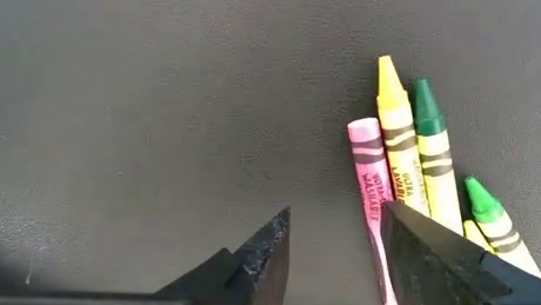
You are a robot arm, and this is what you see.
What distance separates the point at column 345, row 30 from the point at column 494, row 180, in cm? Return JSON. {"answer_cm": 6.6}
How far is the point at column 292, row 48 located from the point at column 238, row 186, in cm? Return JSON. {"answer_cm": 4.5}
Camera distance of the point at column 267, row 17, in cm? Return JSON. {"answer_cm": 10.4}
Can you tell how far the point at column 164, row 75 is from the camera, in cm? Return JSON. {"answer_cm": 11.2}
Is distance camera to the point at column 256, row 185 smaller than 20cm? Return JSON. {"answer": true}
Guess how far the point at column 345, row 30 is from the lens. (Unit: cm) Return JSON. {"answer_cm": 10.4}
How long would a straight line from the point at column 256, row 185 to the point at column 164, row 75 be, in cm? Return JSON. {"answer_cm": 4.3}
